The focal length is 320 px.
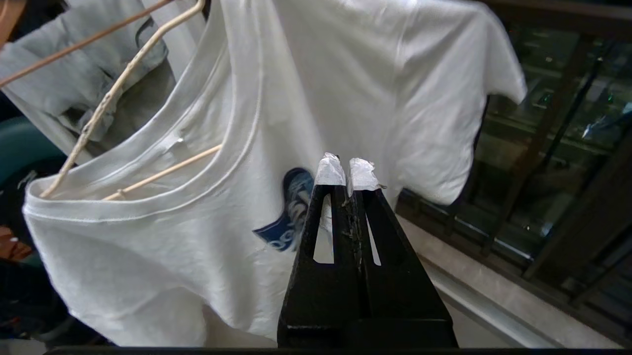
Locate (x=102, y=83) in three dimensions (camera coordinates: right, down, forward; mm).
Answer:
(-549, -243, 813)

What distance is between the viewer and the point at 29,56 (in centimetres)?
74.7

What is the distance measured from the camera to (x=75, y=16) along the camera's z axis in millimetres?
770

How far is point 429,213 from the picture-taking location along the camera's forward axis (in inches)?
42.36

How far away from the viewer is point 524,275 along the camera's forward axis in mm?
911

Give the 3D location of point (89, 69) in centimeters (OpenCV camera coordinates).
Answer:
(-56.8, -27.2, 79.2)

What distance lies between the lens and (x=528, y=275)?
0.907 metres

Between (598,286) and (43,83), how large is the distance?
144.1cm

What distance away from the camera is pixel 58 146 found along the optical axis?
33.49 inches

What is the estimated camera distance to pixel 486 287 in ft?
3.102

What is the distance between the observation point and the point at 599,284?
0.765 meters

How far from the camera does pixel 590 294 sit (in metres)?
0.796

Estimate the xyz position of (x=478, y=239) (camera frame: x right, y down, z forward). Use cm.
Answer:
(50.2, 19.0, 99.0)
